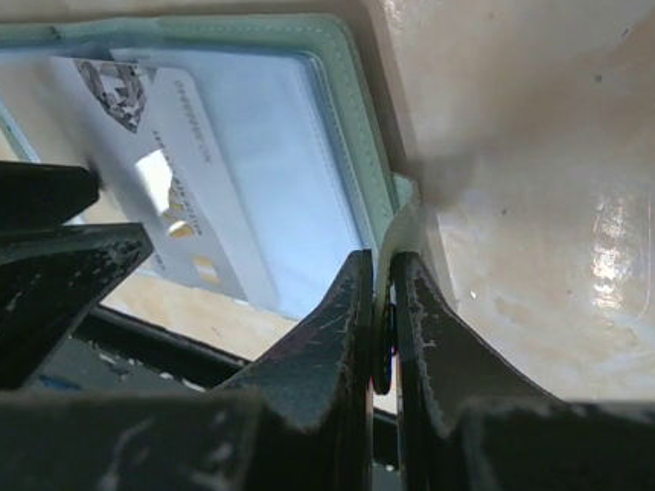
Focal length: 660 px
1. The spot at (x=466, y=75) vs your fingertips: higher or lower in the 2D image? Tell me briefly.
The spot at (x=466, y=75) is higher in the 2D image.
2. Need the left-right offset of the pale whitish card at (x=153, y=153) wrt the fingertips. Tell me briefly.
Around 6.8 cm left.
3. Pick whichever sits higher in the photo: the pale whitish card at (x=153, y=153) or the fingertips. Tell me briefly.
In the photo, the pale whitish card at (x=153, y=153) appears higher than the fingertips.
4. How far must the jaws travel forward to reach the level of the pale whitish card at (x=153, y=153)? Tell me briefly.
Close to 4.5 cm.
